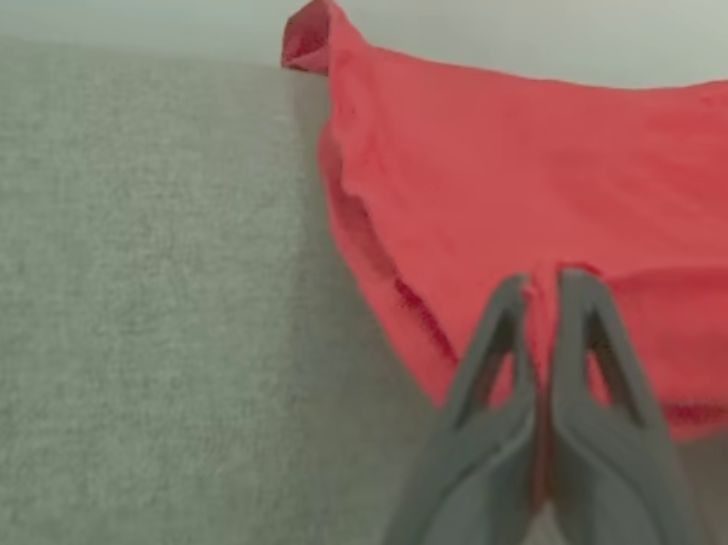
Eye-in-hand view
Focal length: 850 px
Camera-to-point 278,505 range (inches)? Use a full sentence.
From the lens, point 278,505 is about 6.3 in away.
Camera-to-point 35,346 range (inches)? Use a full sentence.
From the lens, point 35,346 is about 6.9 in away.
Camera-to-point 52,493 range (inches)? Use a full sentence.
From the lens, point 52,493 is about 6.0 in away.
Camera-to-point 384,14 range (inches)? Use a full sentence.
From the lens, point 384,14 is about 17.6 in away.
